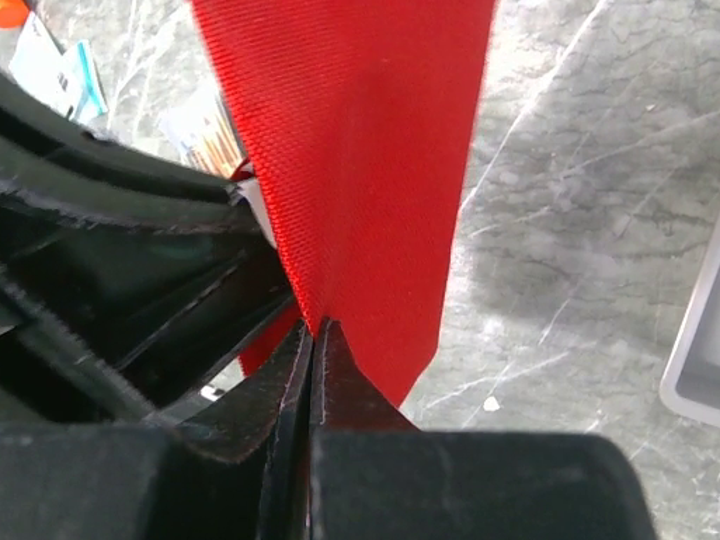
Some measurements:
(1) Along the viewing direction, how far away is the point at (x=223, y=317)? Answer in a sentence.
Solution: The photo places the point at (x=223, y=317) at a depth of 17 cm.
(2) hey which is further back, the point at (x=177, y=328) or the point at (x=604, y=45)
Answer in a sentence.
Solution: Seen from the camera, of the point at (x=177, y=328) and the point at (x=604, y=45) the further one is the point at (x=604, y=45).
(3) Please compute the straight-line distance between the point at (x=305, y=279) and the point at (x=265, y=201). Answer in a sentence.
Solution: The distance from the point at (x=305, y=279) to the point at (x=265, y=201) is 2 cm.
(4) Tell me the distance from the viewpoint to the point at (x=180, y=274). Answer in a sentence.
Solution: From the viewpoint of this photo, the point at (x=180, y=274) is 15 cm away.
(5) What's the distance from my viewpoint to the point at (x=212, y=281)? Answer in a sentence.
Solution: The point at (x=212, y=281) sits 16 cm from the camera.
(6) Determine whether the point at (x=305, y=279) is positioned at a distance of less than 8 cm from the camera. (Y/N)
Solution: N
